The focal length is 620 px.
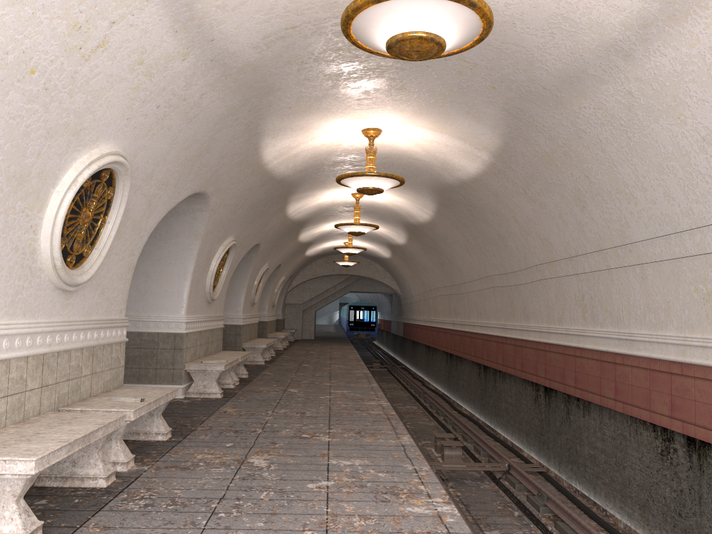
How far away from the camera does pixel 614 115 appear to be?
5637 millimetres

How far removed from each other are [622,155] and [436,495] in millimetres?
3674

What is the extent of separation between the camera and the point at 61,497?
433 centimetres

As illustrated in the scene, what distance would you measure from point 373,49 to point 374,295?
130ft

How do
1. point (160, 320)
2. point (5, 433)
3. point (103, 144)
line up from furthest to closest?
point (160, 320) > point (103, 144) > point (5, 433)

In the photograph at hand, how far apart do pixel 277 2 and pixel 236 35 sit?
0.46 metres

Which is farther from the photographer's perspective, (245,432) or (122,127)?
(245,432)

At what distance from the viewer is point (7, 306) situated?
13.8 feet

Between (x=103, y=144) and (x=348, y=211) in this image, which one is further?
(x=348, y=211)

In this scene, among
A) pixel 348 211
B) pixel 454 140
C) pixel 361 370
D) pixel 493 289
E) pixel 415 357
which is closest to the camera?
pixel 454 140

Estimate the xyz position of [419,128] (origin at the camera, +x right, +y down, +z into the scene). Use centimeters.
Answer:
(89, -194, 865)

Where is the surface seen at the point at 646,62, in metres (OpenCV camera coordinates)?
(2.25, -1.58, 4.78)

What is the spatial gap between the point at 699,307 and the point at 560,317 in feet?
11.3

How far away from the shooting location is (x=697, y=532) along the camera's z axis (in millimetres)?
5760

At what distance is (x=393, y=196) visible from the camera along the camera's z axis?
533 inches

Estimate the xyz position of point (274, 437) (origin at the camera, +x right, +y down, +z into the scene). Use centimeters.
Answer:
(-88, 182, 661)

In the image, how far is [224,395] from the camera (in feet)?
31.8

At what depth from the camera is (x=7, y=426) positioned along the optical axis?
4239mm

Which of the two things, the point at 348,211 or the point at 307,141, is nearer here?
the point at 307,141

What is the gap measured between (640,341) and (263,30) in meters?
4.98

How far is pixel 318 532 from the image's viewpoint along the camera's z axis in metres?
3.79

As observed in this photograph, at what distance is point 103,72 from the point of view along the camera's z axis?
4.23 m

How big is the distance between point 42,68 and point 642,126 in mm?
4713
